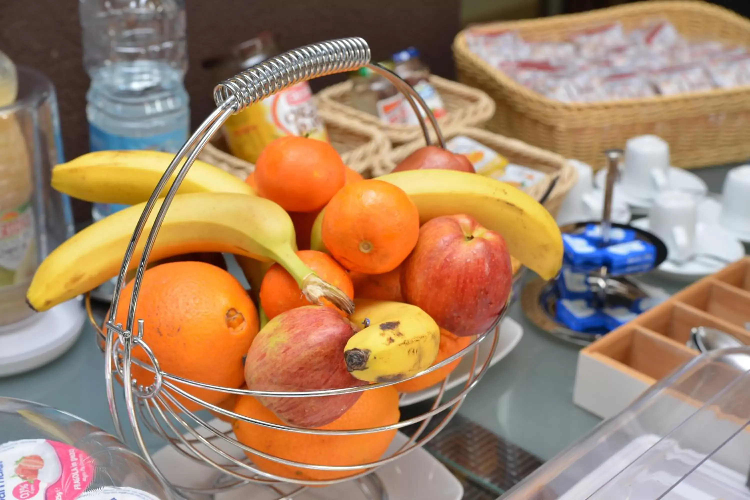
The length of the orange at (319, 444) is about 8.5 cm.
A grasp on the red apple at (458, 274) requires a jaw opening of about 6.7 cm.
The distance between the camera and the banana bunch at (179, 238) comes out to 63.9 cm.
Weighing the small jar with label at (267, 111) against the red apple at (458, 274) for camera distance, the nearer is the red apple.
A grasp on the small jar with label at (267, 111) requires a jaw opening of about 8.4 cm.
